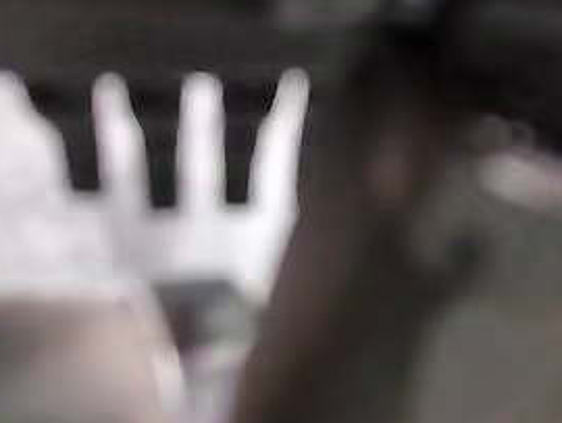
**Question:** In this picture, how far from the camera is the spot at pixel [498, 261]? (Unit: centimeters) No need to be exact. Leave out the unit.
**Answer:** 5

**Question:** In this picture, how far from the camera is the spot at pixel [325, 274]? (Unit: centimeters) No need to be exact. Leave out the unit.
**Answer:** 6

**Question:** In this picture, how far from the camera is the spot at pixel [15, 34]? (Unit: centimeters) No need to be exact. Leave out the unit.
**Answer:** 7

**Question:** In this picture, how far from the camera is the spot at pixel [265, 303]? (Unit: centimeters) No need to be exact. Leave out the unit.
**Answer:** 8

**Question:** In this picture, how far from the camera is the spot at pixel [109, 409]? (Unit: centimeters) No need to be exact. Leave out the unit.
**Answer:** 9

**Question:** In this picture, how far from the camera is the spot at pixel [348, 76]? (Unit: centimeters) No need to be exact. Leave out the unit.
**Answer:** 7

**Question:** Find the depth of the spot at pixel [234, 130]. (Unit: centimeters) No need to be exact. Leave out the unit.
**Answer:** 15

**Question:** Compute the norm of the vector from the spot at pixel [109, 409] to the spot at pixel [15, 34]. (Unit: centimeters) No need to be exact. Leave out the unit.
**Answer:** 5

